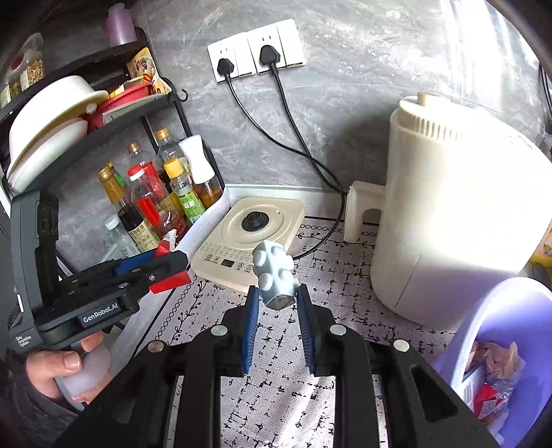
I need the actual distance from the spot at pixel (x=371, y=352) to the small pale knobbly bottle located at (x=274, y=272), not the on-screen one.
They're about 3.2 inches apart.
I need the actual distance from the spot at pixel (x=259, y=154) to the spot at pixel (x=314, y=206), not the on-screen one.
They're about 6.3 inches apart.
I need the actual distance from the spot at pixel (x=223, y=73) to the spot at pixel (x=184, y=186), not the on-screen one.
They're about 9.7 inches apart.
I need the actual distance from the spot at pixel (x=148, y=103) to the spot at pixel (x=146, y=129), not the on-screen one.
They're about 7.5 inches apart.
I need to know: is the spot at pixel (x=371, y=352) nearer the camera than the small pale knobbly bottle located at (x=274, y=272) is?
Yes
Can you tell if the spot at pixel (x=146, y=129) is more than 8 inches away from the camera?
Yes
